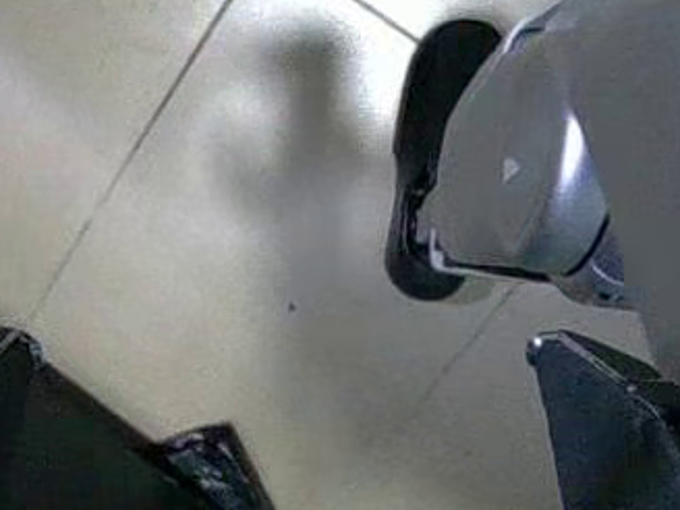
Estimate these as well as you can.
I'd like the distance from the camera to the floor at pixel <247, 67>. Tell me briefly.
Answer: Around 22.6 inches.
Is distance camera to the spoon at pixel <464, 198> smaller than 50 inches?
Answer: There isn't a spoon in this view.
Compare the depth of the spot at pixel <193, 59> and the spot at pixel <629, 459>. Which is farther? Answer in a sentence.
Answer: It's the spot at pixel <193, 59>.
